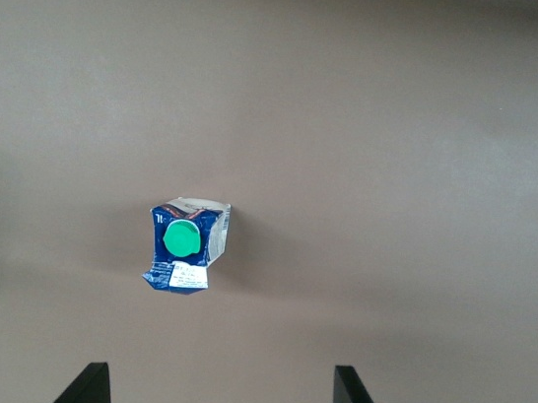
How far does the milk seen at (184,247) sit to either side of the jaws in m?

Left: 0.048 meters

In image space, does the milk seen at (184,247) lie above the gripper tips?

Yes

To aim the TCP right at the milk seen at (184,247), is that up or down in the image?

Up

